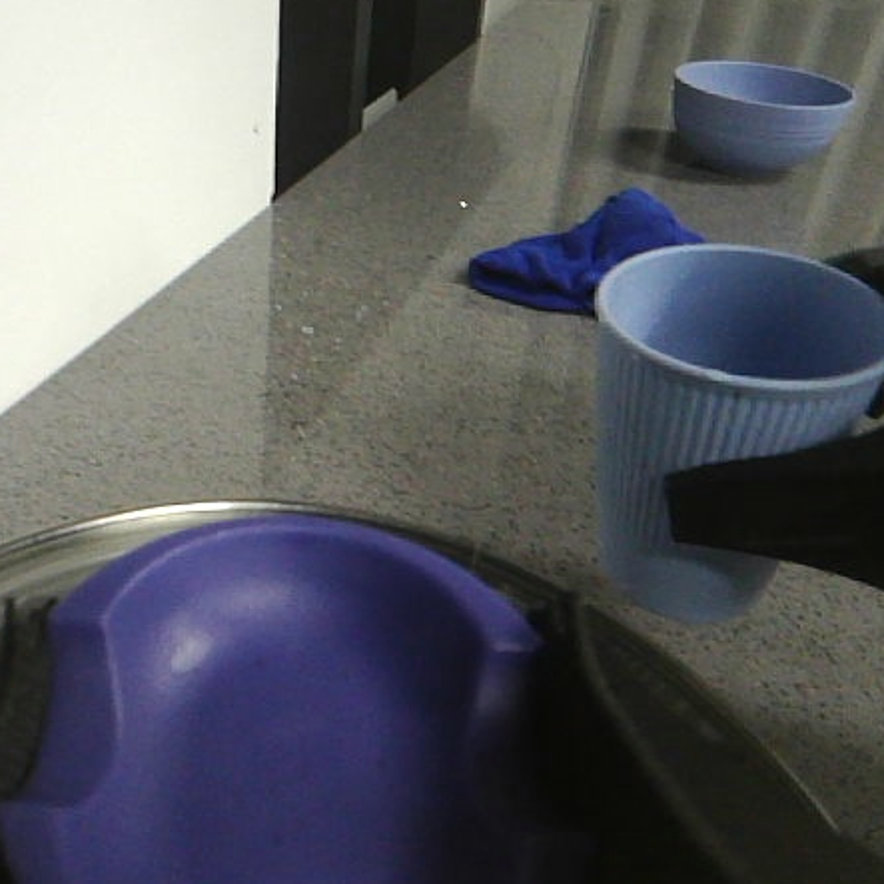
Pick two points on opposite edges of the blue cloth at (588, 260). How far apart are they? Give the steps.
Physical span ~ 12.8 cm
Edge pixels: (500, 299), (679, 221)
Span in the image = sqrt((679 - 500)**2 + (299 - 221)**2) = 195 px
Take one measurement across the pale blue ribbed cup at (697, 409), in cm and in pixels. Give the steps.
Physical span ~ 11.8 cm
Edge pixels: (604, 566), (790, 254)
Span in the image = sqrt((790 - 604)**2 + (566 - 254)**2) = 363 px
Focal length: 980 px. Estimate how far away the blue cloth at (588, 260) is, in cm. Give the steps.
Distance = focal length * physical span / span in the image = 980 * 12.8 / 195 = 64.3 cm
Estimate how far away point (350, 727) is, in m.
0.109
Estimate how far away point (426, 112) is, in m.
0.982
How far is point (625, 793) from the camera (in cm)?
9.3
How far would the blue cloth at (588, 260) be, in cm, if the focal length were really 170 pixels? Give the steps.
Distance = focal length * physical span / span in the image = 170 * 12.8 / 195 = 11.2 cm
